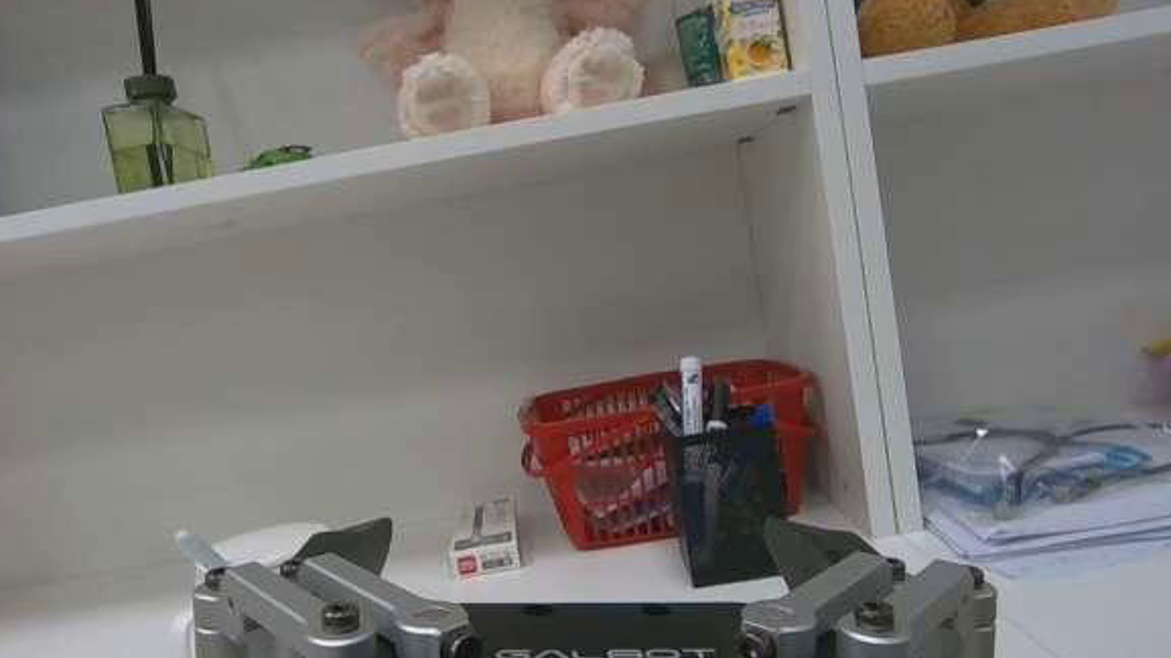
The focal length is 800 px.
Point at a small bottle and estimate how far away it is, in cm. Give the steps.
Pixel: (159, 145)
Endpoints: (109, 139), (202, 120)
Size in pixels = sqrt((202 - 109)**2 + (139 - 120)**2) = 95 px
Actual size ~ 7.9 cm
Depth = focal length * actual size / size in pixels = 800 * 7.9 / 95 = 66.5 cm
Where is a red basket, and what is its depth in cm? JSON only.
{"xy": [597, 451], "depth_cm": 64.1}
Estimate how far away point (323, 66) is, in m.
0.795
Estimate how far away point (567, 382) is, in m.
0.817
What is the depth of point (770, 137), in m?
0.675
